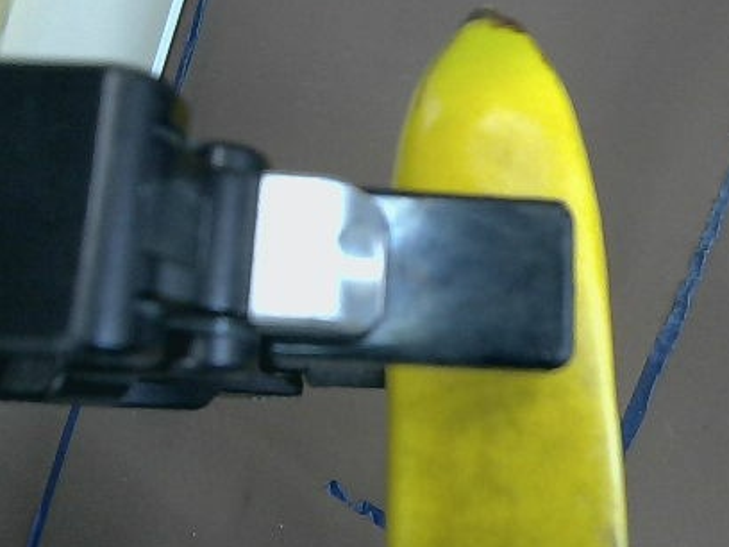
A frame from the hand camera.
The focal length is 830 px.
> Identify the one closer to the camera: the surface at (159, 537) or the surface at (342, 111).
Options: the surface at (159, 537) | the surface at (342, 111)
the surface at (342, 111)
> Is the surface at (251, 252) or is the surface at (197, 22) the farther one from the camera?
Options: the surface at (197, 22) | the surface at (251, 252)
the surface at (197, 22)
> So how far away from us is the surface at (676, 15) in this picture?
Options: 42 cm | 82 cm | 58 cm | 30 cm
42 cm
